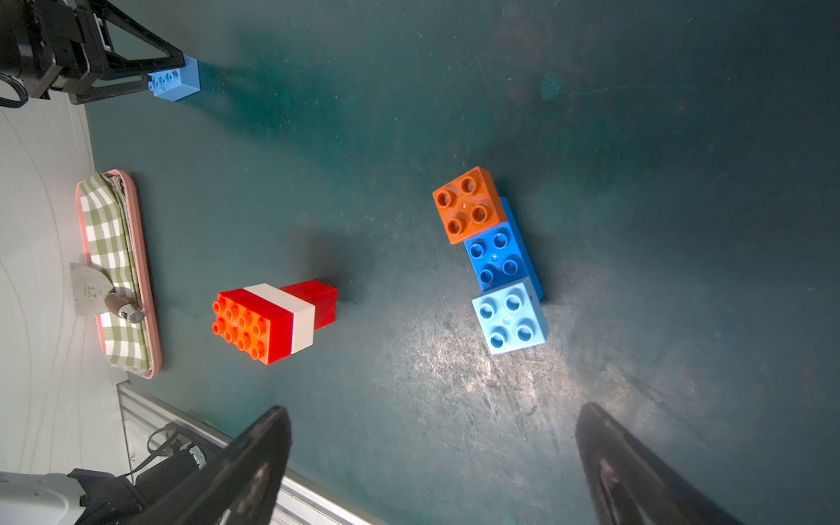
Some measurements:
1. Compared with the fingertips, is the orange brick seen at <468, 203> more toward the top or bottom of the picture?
The orange brick seen at <468, 203> is nearer the top of the picture than the fingertips.
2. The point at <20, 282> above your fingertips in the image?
Yes.
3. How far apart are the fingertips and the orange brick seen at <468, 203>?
The gap is 0.112 m.
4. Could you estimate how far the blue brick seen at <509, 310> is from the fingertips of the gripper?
Around 0.082 m to the blue brick seen at <509, 310>.
